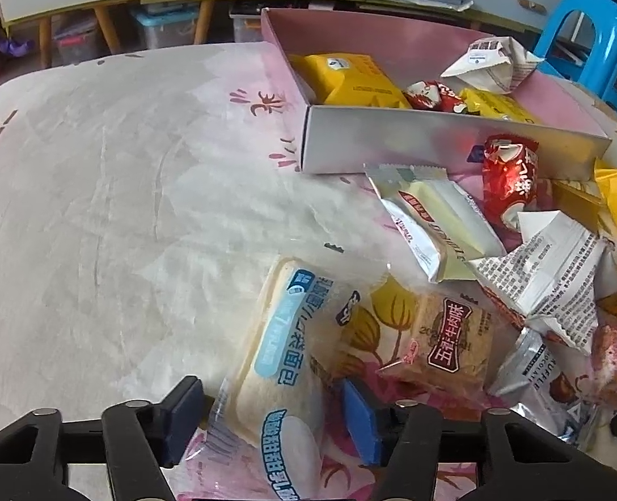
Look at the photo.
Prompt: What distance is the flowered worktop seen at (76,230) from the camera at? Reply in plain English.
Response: The flowered worktop seen at (76,230) sits about 206mm away.

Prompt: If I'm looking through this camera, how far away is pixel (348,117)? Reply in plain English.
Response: Estimated at 222mm.

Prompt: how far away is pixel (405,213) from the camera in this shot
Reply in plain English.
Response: I'd say 215mm.

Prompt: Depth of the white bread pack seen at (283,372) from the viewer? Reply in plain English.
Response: Approximately 143mm.

